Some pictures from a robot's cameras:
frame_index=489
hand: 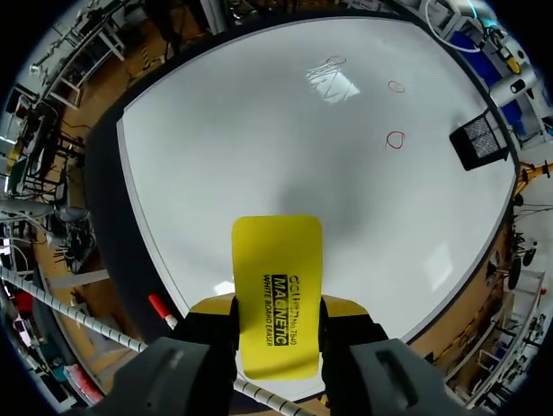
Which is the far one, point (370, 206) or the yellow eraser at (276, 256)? That's point (370, 206).
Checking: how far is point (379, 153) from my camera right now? 0.211 meters, roughly.
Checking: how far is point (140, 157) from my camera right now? About 0.225 meters from the camera.
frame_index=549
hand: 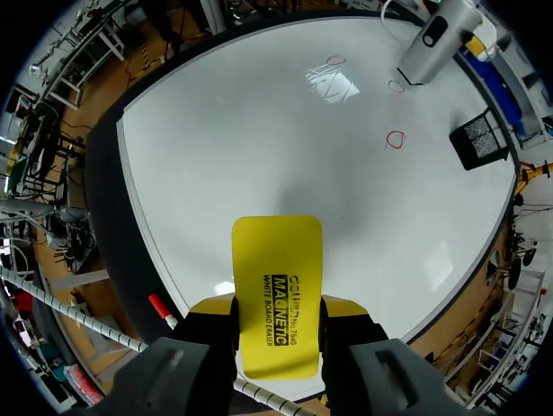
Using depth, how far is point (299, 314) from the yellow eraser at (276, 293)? Roughly 0.018 meters.
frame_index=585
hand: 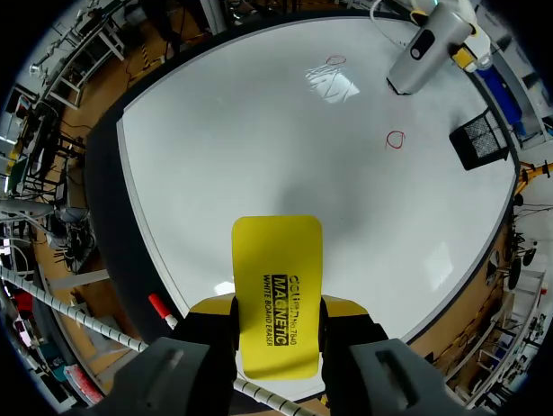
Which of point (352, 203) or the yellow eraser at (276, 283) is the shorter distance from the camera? The yellow eraser at (276, 283).
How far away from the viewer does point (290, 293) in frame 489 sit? The camera is 0.090 meters from point (290, 293) in frame 489.
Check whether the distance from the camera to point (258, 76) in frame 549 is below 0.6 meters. Yes.
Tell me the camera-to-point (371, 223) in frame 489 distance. Approximately 0.202 meters.
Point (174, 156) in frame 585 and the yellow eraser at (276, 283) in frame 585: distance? Somewhere around 0.217 meters.
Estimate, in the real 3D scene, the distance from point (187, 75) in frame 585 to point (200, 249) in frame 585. About 0.285 meters.
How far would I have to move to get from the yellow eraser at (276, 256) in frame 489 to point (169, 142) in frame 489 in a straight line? Looks like 0.231 meters.
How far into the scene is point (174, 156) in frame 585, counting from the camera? Somewhere near 0.221 meters.
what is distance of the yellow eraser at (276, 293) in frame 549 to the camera It's roughly 0.090 meters from the lens.
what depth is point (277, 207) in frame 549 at Maybe 0.208 meters.
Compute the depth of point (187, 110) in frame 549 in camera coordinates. Estimated at 0.229 meters.
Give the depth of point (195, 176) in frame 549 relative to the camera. It's 0.217 meters away.
